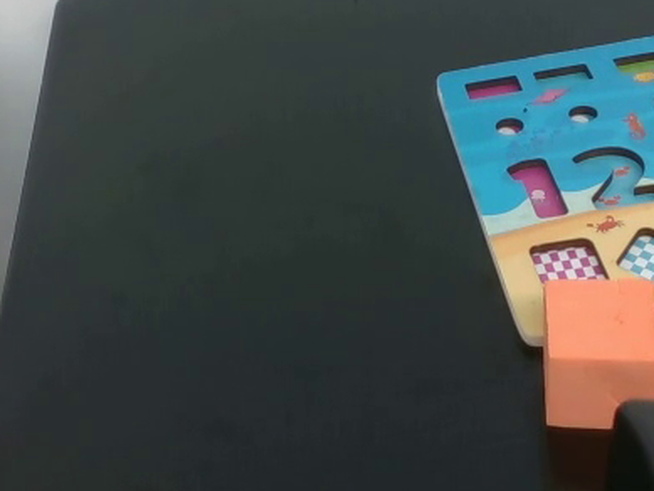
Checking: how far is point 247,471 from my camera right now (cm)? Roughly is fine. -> 33
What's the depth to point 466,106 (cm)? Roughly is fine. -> 48
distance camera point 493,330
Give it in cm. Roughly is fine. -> 37
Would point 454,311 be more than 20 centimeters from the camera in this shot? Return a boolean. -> true
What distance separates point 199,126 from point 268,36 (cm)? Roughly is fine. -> 9
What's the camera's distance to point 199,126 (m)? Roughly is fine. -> 0.49
